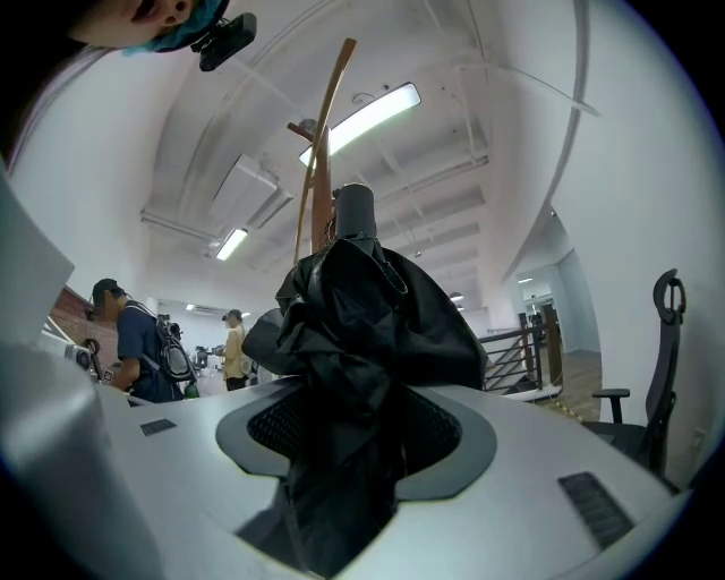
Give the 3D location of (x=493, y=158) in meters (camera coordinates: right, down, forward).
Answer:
(1.913, -1.919, 1.732)

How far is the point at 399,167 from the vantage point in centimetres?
217.4

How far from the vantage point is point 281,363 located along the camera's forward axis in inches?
3.58

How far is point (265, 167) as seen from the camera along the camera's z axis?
5.707 feet

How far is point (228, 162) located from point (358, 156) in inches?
66.79

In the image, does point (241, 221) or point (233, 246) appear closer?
point (241, 221)

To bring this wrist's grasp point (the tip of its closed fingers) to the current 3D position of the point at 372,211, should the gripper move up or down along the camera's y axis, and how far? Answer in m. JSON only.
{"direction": "up", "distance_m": 0.113}

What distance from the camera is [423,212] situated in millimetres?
3299

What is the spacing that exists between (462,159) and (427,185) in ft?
2.231

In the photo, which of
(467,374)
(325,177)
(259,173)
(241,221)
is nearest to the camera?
(467,374)

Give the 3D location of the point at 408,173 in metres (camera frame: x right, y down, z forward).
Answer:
(0.729, -1.804, 2.299)

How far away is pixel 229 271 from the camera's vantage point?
12.399ft

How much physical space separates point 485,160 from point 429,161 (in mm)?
886

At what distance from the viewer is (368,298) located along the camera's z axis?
97mm

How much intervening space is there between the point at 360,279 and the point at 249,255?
15.255 feet

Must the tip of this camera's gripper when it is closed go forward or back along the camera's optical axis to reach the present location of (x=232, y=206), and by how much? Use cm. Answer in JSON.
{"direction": "forward", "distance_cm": 158.1}

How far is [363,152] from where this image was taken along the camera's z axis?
6.297 ft

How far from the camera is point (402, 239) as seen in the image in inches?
158.47

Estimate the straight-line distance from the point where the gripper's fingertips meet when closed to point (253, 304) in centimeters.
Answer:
488.3

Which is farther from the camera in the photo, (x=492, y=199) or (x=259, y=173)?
(x=492, y=199)

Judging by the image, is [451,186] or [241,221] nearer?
[241,221]

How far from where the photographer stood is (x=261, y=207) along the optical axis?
1852 millimetres

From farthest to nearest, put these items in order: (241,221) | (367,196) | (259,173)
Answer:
(241,221)
(259,173)
(367,196)

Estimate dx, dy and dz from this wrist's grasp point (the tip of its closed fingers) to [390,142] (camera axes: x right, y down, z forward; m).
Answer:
(0.386, -1.994, 1.703)

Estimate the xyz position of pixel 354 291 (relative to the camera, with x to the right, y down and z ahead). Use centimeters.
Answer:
(-0.4, 0.1, 9.5)

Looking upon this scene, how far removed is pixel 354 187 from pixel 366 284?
0.272 feet

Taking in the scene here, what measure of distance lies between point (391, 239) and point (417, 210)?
1016 millimetres
